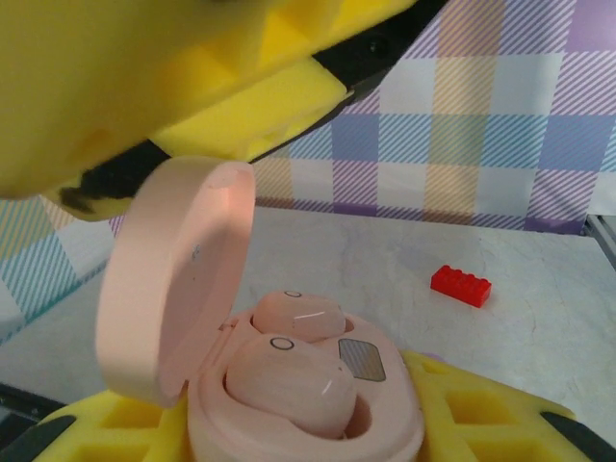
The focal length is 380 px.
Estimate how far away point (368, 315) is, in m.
0.450
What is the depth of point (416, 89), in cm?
62.9
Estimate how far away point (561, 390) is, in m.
0.343
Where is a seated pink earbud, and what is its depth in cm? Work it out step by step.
Pixel: (281, 375)
Edges: (234, 355), (353, 408)
Span in pixels = sqrt((353 - 234)**2 + (408 - 355)**2) = 130 px
Physical span ~ 2.3 cm
Distance from the camera = focal length * physical span / span in pixels = 380 * 2.3 / 130 = 6.7 cm
